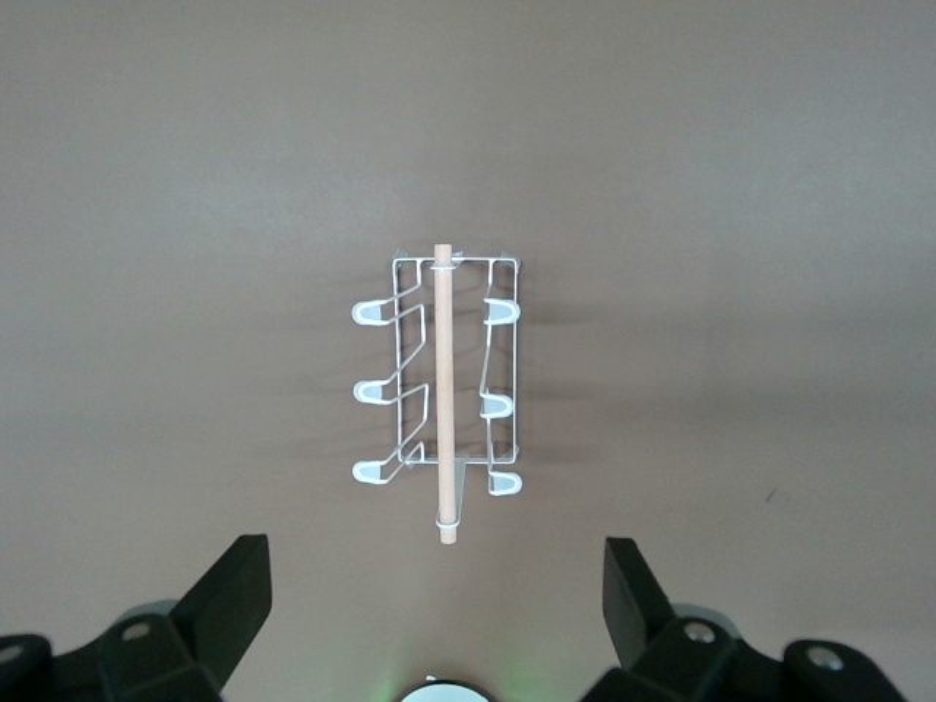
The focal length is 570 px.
> What's the range from the camera to the wooden rod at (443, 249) (mm)?
The depth is 434 millimetres.
> vertical offset of the wooden rod from the tool axis in the gripper's frame (mm)?
Should be 120 millimetres up.
